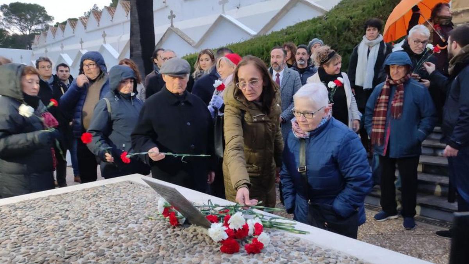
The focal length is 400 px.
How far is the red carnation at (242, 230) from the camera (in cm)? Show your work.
Edge pixels: (235, 236), (248, 227)
Actual span ~ 8.5 cm
Span in pixels = sqrt((248 - 235)**2 + (236 - 227)**2) = 16 px
Distance = focal length * actual span / span in pixels = 400 * 8.5 / 16 = 212.5 cm
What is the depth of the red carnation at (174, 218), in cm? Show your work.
Edge pixels: (171, 211), (175, 226)
Actual span ~ 9.0 cm
Span in pixels = sqrt((175 - 171)**2 + (226 - 211)**2) = 16 px
Distance = focal length * actual span / span in pixels = 400 * 9.0 / 16 = 225.0 cm
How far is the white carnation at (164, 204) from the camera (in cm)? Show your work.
Edge pixels: (168, 202), (158, 212)
Actual span ~ 8.4 cm
Span in pixels = sqrt((168 - 158)**2 + (212 - 202)**2) = 14 px
Distance = focal length * actual span / span in pixels = 400 * 8.4 / 14 = 240.0 cm
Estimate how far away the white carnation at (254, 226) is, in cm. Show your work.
Edge pixels: (255, 217), (255, 235)
Actual span ~ 9.3 cm
Span in pixels = 235 - 217 = 18 px
Distance = focal length * actual span / span in pixels = 400 * 9.3 / 18 = 206.7 cm
